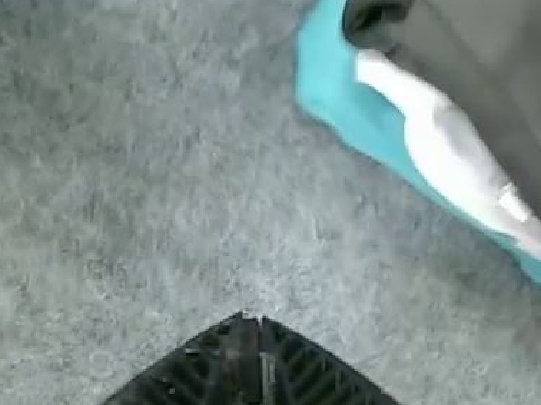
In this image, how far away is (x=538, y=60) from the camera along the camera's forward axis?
189mm

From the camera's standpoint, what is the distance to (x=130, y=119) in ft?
0.77

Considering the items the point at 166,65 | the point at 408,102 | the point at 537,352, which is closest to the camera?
the point at 408,102

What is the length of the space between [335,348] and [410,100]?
102 mm

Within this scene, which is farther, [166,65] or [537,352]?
[537,352]

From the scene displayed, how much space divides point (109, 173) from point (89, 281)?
3.8cm

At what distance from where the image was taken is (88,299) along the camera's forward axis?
0.23 metres

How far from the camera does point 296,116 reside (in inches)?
9.72

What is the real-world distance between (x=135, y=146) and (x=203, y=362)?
0.427ft

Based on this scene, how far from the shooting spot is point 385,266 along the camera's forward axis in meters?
0.26

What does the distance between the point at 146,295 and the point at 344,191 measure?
0.08 m

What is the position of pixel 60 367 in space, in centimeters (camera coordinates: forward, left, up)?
(22.8, 7.3, -5.8)

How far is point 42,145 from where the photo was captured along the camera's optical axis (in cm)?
22.7

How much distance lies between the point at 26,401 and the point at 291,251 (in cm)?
10.7

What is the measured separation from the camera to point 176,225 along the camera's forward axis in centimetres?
23.7

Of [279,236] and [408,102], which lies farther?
[279,236]

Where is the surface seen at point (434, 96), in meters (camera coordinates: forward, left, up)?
(0.204, -0.051, 0.033)

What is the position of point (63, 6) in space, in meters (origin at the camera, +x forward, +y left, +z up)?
(0.229, 0.069, 0.066)

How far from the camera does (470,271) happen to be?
0.867 ft

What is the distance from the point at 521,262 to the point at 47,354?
0.606 feet

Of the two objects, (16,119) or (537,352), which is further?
(537,352)

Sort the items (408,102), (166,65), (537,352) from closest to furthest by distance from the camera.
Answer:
1. (408,102)
2. (166,65)
3. (537,352)

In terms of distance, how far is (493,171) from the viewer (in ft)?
0.70
